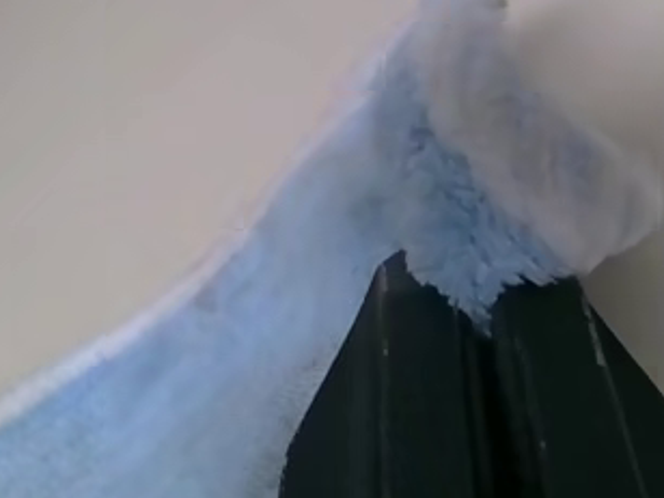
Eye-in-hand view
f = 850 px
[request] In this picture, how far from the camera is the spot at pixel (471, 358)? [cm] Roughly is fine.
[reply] approx. 7 cm
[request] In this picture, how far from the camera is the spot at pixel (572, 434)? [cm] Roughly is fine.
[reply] approx. 6 cm
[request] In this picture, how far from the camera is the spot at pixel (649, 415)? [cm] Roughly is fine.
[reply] approx. 7 cm
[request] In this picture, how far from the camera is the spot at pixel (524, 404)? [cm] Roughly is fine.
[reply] approx. 7 cm
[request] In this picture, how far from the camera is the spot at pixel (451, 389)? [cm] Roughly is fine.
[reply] approx. 7 cm
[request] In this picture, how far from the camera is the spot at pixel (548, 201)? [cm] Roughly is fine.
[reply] approx. 8 cm
